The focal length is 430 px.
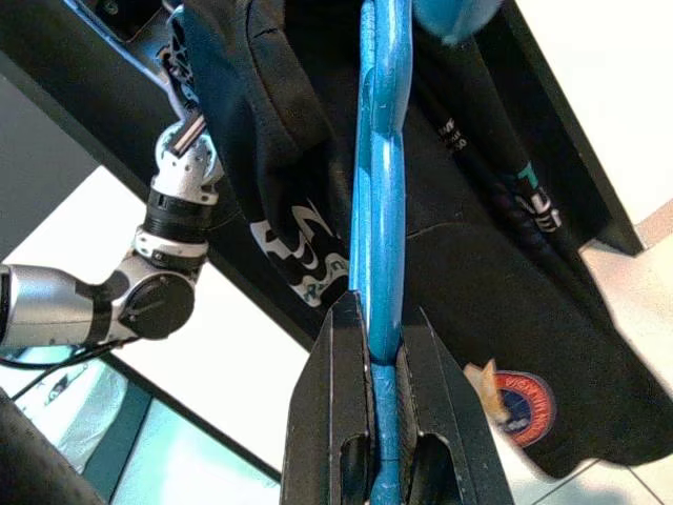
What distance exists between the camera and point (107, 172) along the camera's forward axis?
2.901 ft

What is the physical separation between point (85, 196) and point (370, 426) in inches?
39.09

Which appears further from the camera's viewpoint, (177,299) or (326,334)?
(177,299)

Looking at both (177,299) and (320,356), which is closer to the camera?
(320,356)

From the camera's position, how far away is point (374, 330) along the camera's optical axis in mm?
83

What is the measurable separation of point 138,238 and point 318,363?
0.342 metres

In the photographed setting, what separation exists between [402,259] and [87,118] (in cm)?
96.6

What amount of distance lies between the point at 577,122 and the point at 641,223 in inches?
11.65

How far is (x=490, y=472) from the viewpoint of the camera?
0.203ft

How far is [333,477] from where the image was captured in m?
0.061

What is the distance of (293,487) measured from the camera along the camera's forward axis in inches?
2.38

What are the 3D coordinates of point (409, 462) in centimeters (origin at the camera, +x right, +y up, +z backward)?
(1.2, -3.5, -6.9)

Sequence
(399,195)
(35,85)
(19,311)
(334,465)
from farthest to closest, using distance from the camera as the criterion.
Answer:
1. (35,85)
2. (19,311)
3. (399,195)
4. (334,465)

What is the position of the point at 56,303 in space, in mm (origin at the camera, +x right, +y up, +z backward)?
(-213, -43, -322)

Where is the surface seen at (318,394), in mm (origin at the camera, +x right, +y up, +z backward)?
(-3, -25, -73)

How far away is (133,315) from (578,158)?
0.989 m

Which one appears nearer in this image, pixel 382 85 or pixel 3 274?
pixel 382 85

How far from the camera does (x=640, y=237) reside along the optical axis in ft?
3.324

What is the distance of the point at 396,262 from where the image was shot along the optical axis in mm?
85

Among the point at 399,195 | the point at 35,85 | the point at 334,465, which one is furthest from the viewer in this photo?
the point at 35,85

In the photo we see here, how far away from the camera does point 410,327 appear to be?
0.283 feet

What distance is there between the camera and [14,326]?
0.308m

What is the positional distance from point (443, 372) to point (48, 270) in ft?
1.165
